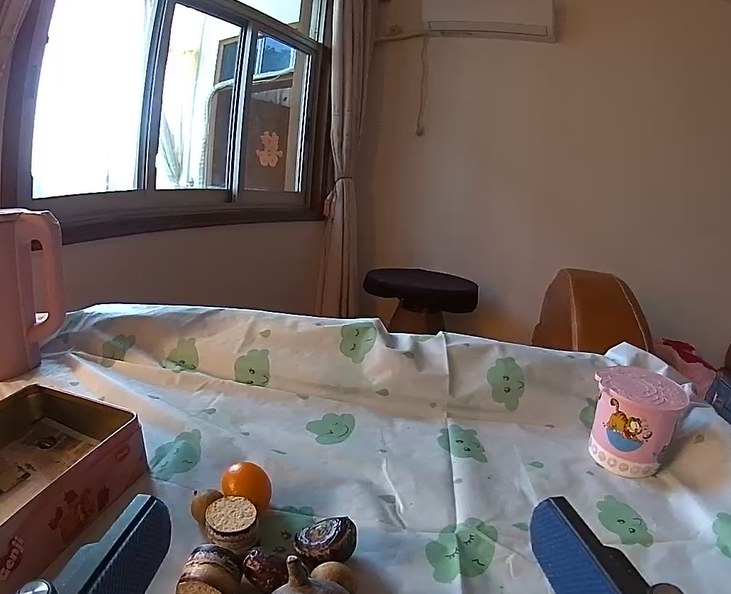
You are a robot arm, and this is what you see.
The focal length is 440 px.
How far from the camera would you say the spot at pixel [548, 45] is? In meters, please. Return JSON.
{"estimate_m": 2.10}
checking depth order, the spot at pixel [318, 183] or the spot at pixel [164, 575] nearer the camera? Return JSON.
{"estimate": "spot at pixel [164, 575]"}
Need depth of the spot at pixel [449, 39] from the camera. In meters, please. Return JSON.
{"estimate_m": 2.34}
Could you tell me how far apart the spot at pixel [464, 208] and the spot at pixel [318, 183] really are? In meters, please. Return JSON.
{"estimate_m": 0.85}
